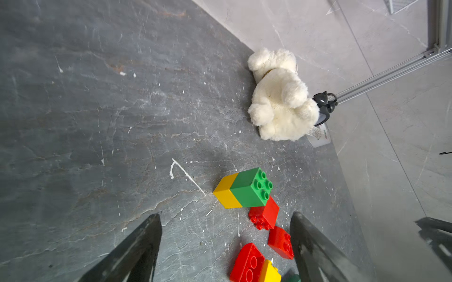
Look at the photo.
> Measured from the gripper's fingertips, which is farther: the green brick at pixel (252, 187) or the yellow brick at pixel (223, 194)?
yellow brick
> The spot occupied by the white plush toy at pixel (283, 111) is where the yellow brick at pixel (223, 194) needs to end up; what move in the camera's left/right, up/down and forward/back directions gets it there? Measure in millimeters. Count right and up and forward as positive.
(+128, +128, +117)
